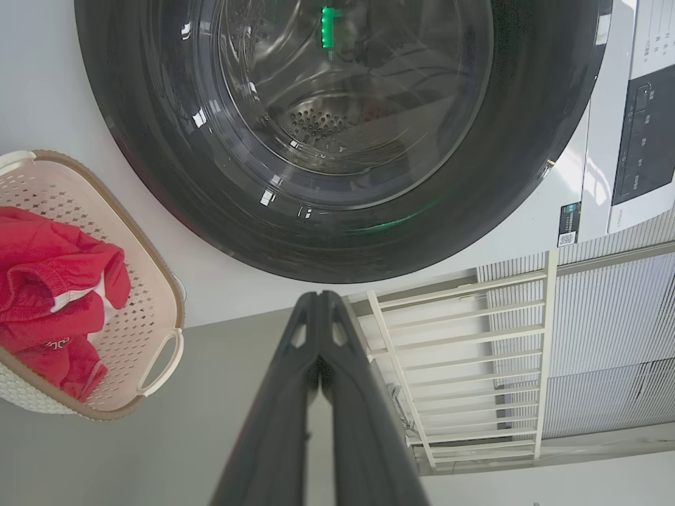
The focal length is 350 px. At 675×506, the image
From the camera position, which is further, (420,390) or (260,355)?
(420,390)

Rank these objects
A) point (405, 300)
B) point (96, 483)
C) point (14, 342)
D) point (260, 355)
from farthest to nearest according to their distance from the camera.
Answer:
1. point (405, 300)
2. point (260, 355)
3. point (96, 483)
4. point (14, 342)

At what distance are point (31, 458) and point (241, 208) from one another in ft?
1.240

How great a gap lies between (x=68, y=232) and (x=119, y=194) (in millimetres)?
103

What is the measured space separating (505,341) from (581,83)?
1661 millimetres

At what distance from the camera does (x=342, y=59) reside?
0.354 m

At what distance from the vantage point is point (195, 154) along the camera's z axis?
361 millimetres

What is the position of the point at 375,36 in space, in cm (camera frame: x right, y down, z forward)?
(3.9, -21.8, 33.6)

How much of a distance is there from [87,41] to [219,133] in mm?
146

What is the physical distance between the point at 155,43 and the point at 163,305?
340 millimetres

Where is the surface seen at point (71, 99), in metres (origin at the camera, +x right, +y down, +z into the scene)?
(-0.292, -0.169, 0.346)

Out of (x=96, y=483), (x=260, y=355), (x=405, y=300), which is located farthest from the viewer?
(x=405, y=300)

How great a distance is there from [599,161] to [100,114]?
563mm

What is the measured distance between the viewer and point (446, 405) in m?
2.065

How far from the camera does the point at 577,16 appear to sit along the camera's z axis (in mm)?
272

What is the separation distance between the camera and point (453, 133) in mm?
360

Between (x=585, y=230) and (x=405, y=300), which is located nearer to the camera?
(x=585, y=230)

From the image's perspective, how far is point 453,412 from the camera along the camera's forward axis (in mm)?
2097

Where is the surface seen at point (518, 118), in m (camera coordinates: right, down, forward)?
(0.175, -0.130, 0.331)

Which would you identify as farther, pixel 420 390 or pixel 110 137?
pixel 420 390

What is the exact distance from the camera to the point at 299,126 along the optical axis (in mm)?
396

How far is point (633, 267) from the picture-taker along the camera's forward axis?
1480 millimetres

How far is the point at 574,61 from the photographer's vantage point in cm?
29.2
